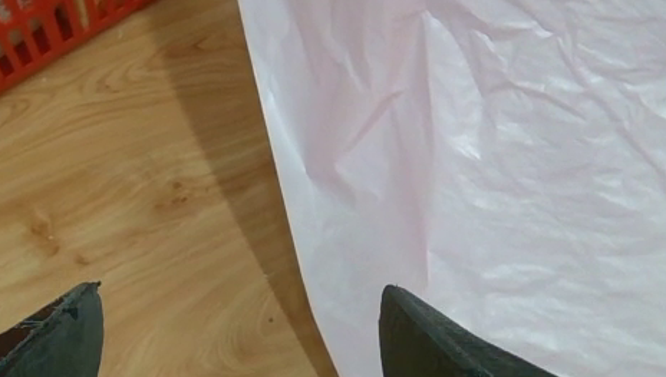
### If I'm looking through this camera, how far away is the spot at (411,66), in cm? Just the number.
42.5

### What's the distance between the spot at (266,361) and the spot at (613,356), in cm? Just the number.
20.7

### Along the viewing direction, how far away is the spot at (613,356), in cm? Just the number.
38.8

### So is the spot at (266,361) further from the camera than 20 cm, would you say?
yes

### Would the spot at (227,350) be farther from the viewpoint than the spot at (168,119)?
no

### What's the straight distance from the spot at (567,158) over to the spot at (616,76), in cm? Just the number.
7.8

